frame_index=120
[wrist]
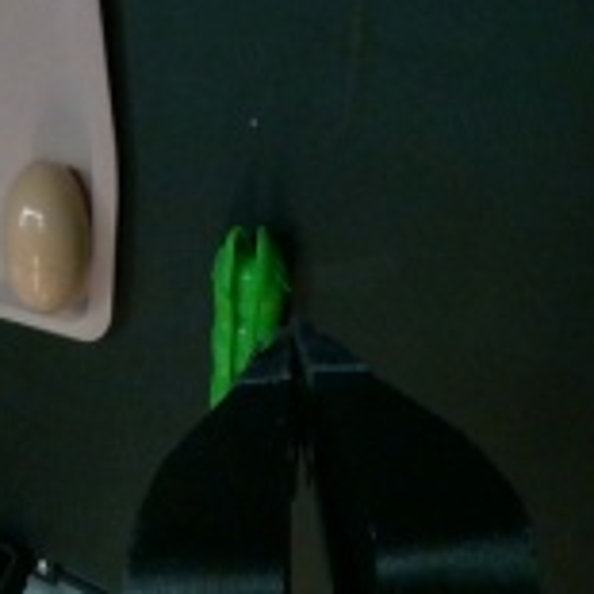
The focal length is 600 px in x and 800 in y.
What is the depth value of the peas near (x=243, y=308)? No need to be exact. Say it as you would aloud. two hundred eighty-nine millimetres
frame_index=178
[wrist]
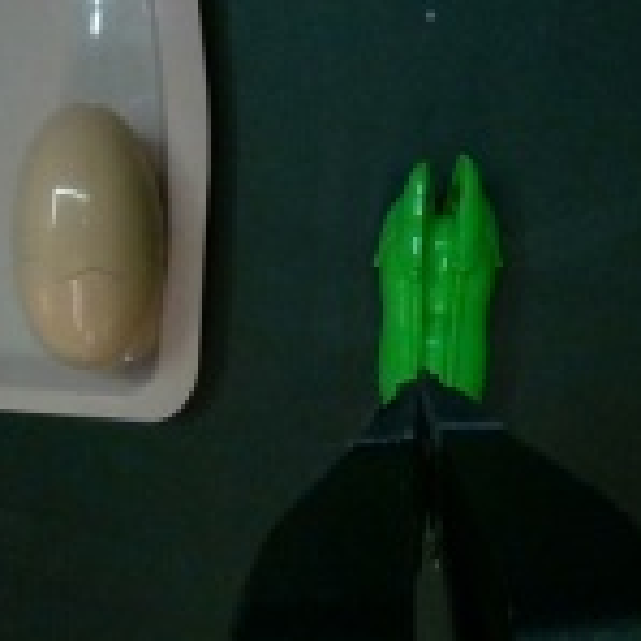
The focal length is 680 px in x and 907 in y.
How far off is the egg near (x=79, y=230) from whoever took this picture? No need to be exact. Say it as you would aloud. two hundred two millimetres
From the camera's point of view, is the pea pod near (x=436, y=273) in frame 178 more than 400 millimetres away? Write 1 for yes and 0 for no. 0
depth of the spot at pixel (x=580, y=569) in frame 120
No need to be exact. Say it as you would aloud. two hundred ninety-seven millimetres
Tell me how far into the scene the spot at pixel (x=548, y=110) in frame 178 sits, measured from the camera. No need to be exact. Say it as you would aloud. two hundred six millimetres
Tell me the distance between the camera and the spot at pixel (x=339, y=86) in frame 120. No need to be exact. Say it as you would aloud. two hundred sixty-five millimetres
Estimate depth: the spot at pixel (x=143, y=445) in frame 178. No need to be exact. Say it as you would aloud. two hundred sixty-seven millimetres
